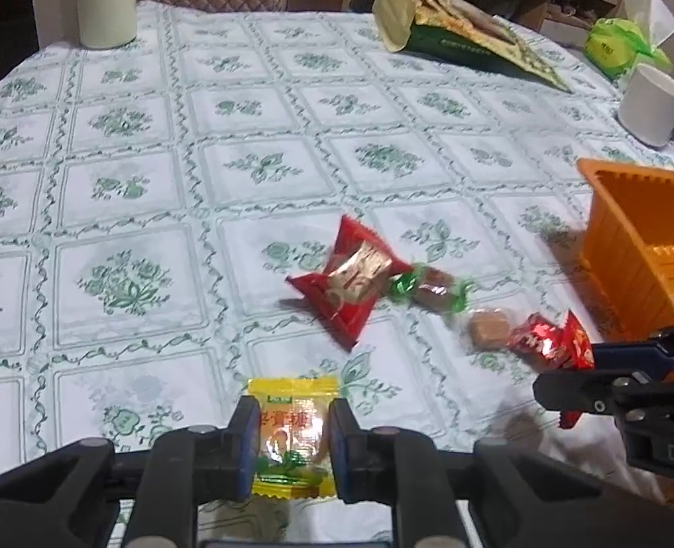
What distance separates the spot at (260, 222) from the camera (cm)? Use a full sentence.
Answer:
The depth of the spot at (260, 222) is 30.4 centimeters.
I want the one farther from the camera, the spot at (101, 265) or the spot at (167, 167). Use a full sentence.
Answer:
Between the spot at (101, 265) and the spot at (167, 167), the more distant from the lens is the spot at (167, 167).
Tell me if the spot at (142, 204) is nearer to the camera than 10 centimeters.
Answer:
No.
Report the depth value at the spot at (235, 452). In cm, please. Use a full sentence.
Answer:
From the look of it, the spot at (235, 452) is 9.9 centimeters from the camera.
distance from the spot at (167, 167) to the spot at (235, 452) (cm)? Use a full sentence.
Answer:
The spot at (167, 167) and the spot at (235, 452) are 27.3 centimeters apart.
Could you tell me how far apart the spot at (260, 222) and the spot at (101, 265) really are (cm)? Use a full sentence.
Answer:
The actual distance between the spot at (260, 222) and the spot at (101, 265) is close to 10.1 centimeters.
